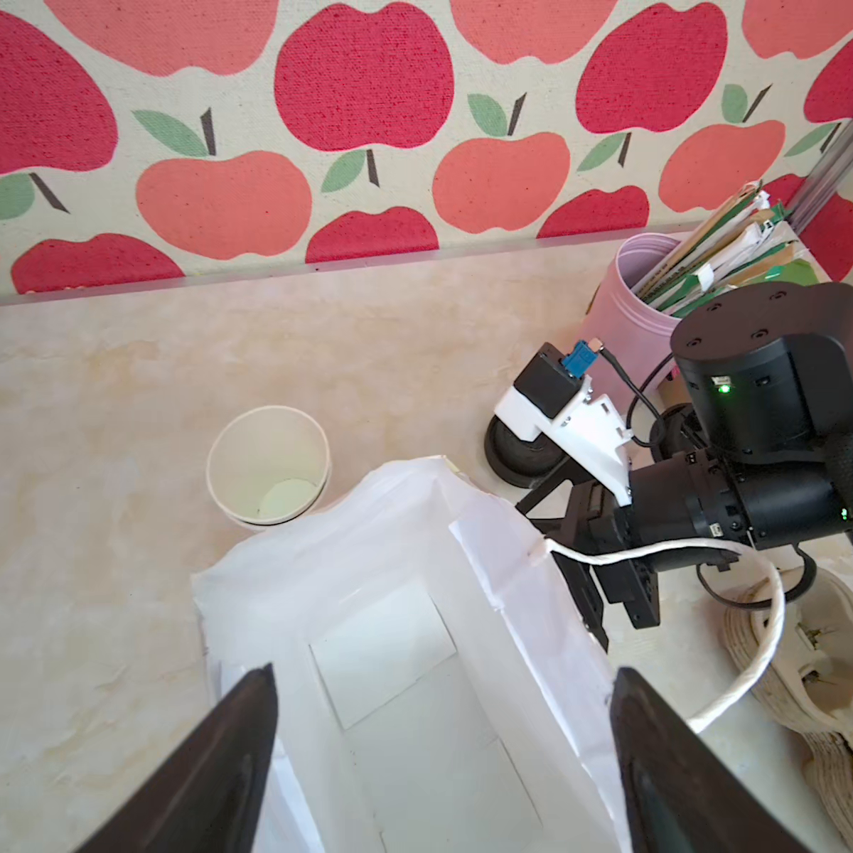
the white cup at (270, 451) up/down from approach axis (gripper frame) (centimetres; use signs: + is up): -12
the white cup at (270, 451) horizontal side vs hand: left
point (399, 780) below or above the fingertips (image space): below
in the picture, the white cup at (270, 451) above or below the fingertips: above
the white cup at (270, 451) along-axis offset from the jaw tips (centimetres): 30
